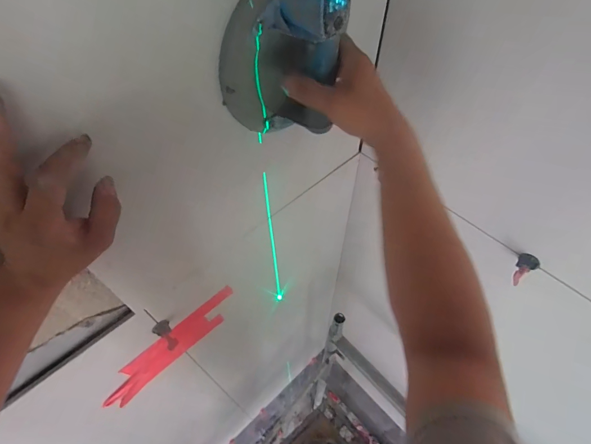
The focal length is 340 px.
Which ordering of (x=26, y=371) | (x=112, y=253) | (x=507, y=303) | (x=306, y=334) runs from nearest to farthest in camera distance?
(x=112, y=253) < (x=26, y=371) < (x=507, y=303) < (x=306, y=334)

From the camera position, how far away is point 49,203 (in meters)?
0.283

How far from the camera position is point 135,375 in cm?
63.4

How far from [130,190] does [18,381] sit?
33.2cm

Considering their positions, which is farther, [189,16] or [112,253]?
[112,253]

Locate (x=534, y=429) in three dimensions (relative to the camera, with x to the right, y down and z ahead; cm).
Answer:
(69.9, 60.7, 98.7)

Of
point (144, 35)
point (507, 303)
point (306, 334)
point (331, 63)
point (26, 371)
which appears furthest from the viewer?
point (306, 334)

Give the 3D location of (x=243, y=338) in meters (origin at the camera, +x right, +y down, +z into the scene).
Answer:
(-0.153, 0.342, 0.992)

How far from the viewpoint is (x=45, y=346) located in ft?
1.524

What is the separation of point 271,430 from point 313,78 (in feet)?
7.316

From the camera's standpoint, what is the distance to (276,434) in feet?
6.742

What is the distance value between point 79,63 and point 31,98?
0.154ft

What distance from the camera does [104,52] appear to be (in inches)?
11.64

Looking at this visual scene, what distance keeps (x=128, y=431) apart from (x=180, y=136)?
2.548ft

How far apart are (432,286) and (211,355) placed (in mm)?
753

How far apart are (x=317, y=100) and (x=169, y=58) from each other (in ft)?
0.518

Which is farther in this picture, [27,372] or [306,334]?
[306,334]

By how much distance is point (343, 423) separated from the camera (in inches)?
55.16

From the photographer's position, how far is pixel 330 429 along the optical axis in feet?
4.540

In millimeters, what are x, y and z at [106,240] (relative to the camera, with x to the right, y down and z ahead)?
(-191, 19, 340)

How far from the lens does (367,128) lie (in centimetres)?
36.6

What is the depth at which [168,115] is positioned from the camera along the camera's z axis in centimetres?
36.6
